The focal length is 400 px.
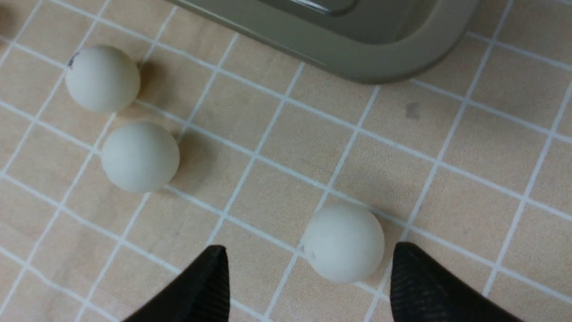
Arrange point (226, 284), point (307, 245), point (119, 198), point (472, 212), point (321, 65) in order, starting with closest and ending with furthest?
point (226, 284) → point (321, 65) → point (307, 245) → point (472, 212) → point (119, 198)

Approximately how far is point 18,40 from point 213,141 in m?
0.167

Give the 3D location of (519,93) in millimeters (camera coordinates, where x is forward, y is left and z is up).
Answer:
(231, -127, 42)

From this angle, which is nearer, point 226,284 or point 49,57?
point 226,284

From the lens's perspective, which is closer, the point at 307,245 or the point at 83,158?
the point at 307,245

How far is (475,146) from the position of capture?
0.745 ft

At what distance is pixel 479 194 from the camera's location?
221 mm

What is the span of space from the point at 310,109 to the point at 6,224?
20.3 cm

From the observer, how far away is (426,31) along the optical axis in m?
0.148

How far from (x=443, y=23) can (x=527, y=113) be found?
113mm

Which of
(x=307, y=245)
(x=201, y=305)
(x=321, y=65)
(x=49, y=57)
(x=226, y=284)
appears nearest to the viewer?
(x=201, y=305)

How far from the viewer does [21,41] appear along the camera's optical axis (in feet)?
0.937

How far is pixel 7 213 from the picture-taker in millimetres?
256

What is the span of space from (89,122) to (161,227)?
8.7cm

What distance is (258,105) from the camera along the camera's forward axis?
9.85 inches

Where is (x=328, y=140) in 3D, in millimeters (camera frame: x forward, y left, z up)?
(239, -20, 17)

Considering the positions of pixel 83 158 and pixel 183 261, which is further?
pixel 83 158

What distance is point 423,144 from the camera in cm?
23.1

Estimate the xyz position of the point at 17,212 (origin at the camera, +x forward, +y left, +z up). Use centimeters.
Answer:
(25.5, 17.4, -2.8)

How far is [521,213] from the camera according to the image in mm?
216

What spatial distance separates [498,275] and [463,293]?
0.146 m

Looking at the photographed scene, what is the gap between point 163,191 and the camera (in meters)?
0.246

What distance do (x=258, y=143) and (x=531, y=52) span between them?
16.7 centimetres
